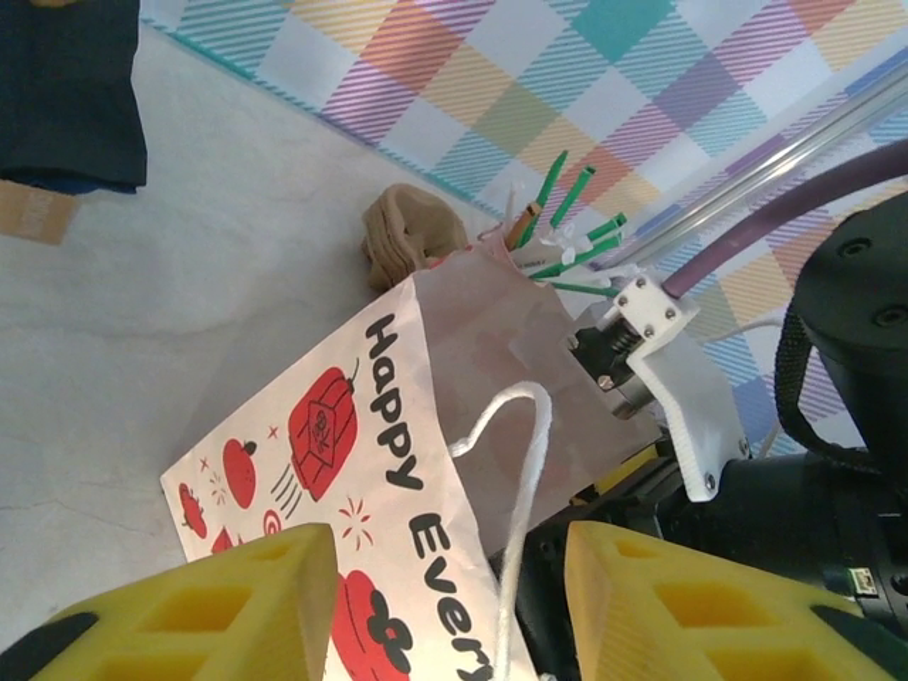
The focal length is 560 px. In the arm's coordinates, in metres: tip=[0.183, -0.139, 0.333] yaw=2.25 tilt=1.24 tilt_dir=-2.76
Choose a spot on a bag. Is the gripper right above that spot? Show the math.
Bag: pixel (355, 454)
Where the gripper would land: below the picture
Offset right in the picture ≈ 0.043 m
Offset up in the picture ≈ 0.074 m
Picture right, in the arm's axes = (cos(yaw), sin(yaw)) = (cos(2.25), sin(2.25)) = (-0.628, 0.778)
Picture up, in the arm's axes = (-sin(yaw), cos(yaw)) = (-0.778, -0.628)
Move = offset right × picture right + offset up × picture up = 0.043 × (-0.628, 0.778) + 0.074 × (-0.778, -0.628) = (-0.085, -0.013) m
Goal = tip + move = (0.183, -0.139) + (-0.085, -0.013) = (0.098, -0.152) m
Length of the move = √((-0.085)² + (-0.013)²) = 0.086 m
Lined up (within 0.02 m)? 0.086 ≥ 0.02, so no
